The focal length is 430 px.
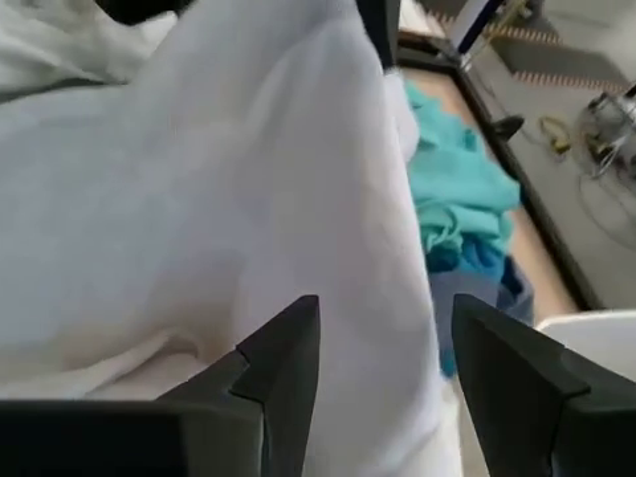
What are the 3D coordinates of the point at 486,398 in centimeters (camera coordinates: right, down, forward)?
(3.4, 3.2, 8.3)

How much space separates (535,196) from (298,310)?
24.37 inches

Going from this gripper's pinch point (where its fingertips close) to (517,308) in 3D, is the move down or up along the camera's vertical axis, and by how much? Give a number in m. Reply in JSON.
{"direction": "down", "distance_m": 0.059}

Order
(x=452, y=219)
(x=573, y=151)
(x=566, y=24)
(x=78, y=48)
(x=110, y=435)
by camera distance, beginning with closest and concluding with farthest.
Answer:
(x=110, y=435) < (x=78, y=48) < (x=452, y=219) < (x=573, y=151) < (x=566, y=24)

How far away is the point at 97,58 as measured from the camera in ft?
1.128

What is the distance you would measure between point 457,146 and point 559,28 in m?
3.817

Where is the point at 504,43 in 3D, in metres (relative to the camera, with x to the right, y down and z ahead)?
(1.330, -1.395, 2.977)

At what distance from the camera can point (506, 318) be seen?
8.7cm

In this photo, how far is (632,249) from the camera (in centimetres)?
219.5

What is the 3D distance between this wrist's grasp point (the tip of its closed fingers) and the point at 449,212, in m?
0.358

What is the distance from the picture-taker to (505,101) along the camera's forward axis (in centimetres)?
257.3

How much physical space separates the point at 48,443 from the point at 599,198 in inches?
111.74

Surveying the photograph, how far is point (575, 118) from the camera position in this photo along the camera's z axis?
2.751 metres

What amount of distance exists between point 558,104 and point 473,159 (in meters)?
2.798

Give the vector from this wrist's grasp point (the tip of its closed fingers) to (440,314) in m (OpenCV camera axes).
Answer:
(0.098, 0.052, 0.287)

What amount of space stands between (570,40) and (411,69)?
3.588m

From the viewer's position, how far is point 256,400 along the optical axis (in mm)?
58

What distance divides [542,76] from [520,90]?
38.8 centimetres

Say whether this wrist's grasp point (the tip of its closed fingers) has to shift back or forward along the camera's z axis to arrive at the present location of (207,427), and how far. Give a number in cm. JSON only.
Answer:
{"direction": "back", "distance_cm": 6.8}

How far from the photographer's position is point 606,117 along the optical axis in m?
2.728

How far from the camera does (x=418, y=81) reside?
698 millimetres

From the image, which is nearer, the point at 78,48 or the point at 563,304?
the point at 78,48

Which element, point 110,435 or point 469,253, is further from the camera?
point 469,253

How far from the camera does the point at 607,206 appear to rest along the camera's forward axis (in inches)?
91.99

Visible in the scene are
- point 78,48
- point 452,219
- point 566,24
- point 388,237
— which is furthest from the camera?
point 566,24

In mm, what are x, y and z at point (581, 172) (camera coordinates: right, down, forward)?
(1548, -385, 2426)
